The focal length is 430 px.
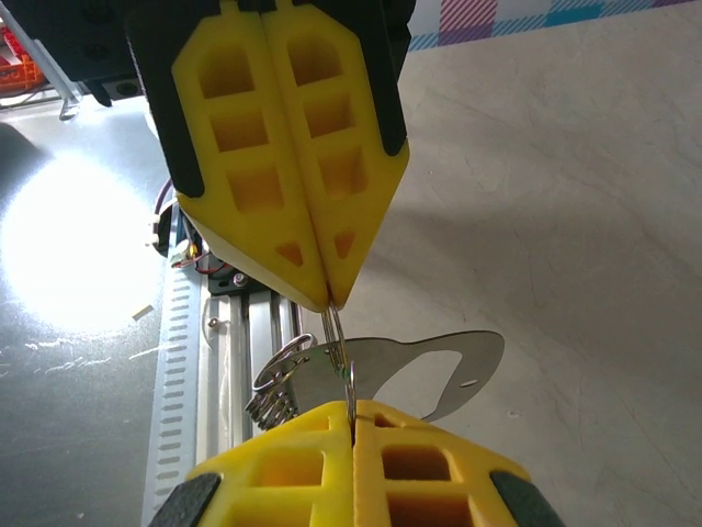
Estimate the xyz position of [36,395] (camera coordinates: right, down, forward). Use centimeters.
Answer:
(-28.2, 11.9, 39.0)

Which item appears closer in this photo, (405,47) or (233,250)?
(233,250)

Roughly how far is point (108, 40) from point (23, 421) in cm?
40.7

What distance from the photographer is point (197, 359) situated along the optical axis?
15.63 inches

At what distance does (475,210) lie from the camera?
45.8 cm

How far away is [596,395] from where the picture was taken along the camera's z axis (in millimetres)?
347

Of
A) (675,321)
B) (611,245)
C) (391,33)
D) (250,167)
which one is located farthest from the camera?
(611,245)

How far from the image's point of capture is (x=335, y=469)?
0.07 m

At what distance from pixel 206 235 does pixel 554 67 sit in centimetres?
63.0

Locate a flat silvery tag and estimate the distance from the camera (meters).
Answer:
[439,368], 0.372 meters

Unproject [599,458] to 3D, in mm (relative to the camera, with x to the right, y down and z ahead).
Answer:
(192, 146, 323)

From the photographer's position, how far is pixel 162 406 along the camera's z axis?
37.6 cm

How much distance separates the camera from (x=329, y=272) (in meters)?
0.09

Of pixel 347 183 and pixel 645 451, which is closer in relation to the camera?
pixel 347 183

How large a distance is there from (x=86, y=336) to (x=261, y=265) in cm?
41.2

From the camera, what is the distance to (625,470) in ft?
1.04

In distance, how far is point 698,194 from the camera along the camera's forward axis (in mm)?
443

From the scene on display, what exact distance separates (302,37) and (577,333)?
374 mm
